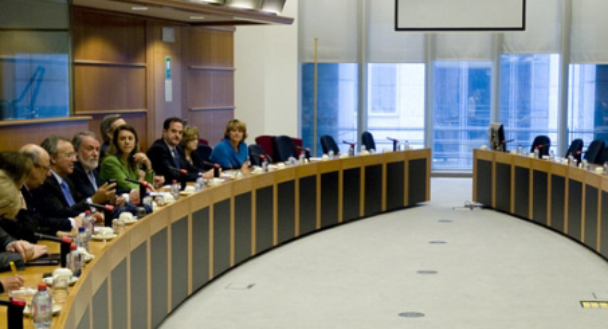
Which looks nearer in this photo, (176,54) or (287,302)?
(287,302)

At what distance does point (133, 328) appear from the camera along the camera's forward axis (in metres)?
5.53

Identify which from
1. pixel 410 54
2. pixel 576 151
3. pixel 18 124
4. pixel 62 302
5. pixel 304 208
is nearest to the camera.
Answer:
pixel 62 302

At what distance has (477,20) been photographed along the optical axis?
46.0ft

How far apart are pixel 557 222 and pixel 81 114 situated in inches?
207

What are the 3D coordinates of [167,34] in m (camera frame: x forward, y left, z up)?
(12.14, 1.72, 1.63)

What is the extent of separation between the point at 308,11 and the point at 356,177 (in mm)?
5280

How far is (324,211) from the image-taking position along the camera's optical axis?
10544 millimetres

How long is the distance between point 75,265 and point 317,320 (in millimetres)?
2568

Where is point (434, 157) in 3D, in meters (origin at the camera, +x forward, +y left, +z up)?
(16.47, -2.20, 0.11)

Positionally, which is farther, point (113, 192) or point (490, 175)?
point (490, 175)

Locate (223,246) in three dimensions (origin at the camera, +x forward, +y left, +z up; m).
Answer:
(7.96, 0.66, -0.67)

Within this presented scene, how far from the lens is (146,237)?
590 cm

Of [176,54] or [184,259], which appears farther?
[176,54]

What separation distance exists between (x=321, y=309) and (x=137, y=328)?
65.1 inches

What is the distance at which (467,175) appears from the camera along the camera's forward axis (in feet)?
53.3

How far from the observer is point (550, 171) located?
10.8 m

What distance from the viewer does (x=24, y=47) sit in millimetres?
8426

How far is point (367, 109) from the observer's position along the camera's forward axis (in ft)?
53.3

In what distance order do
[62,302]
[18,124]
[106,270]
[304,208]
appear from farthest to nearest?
[304,208]
[18,124]
[106,270]
[62,302]

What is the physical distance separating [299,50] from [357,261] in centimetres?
765

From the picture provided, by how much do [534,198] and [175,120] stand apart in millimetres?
4708

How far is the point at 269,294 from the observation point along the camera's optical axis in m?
7.36
